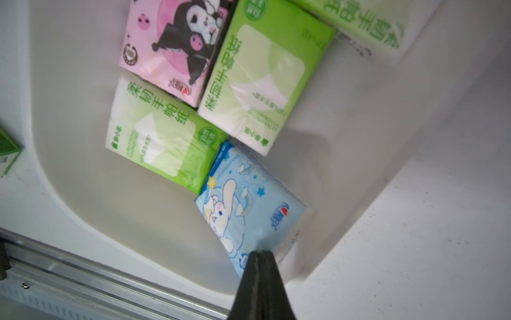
- Would a block dropped immediately to the image-left of the green packet at column 158, row 134 crowd the space between the green packet at column 158, row 134 and the light blue packet at column 254, row 214?
= no
- With sorted(objs, key=lambda o: o.x), would the green packet at column 158, row 134 appear after or before a detection at the image's centre column?
= before
